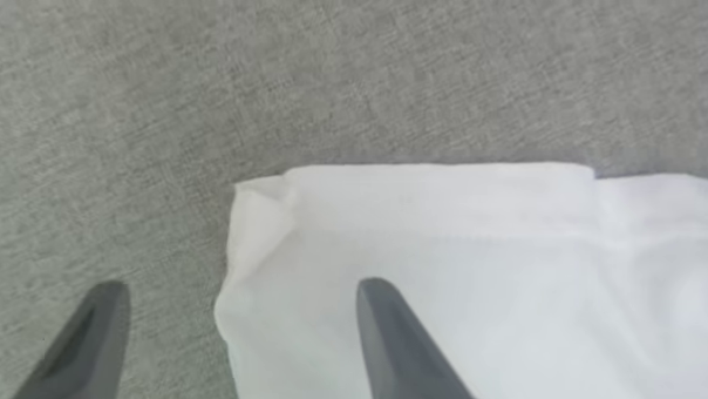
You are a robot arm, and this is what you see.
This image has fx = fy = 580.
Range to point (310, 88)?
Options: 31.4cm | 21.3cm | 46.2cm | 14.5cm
14.5cm
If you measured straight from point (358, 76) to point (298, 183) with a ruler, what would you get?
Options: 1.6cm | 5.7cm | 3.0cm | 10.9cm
3.0cm
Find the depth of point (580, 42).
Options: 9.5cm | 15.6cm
15.6cm
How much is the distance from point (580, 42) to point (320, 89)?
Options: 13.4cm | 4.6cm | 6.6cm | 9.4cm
6.6cm
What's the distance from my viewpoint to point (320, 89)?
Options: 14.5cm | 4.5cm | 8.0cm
14.5cm
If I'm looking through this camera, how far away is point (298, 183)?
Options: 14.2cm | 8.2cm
14.2cm
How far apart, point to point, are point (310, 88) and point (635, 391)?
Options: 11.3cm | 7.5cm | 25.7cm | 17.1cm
11.3cm
